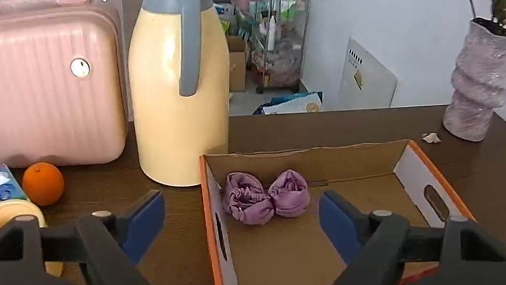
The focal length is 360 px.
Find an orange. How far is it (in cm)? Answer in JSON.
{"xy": [41, 180], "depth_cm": 42.1}
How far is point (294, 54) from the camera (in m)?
2.182
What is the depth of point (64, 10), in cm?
41.6
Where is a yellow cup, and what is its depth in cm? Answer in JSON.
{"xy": [2, 212], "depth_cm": 33.1}
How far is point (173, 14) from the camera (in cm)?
38.4
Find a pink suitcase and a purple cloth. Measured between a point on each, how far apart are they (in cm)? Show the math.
Pink suitcase: at (28, 82), depth ~ 40.6 cm
Purple cloth: at (251, 206), depth ~ 42.1 cm
Gap in the image plane ~ 33.3 cm
Depth gap = 42.1 - 40.6 = 1.5 cm
Distance = sqrt(gap in the image plane**2 + depth gap**2) = sqrt(33.3**2 + 1.5**2) = 33.3 cm
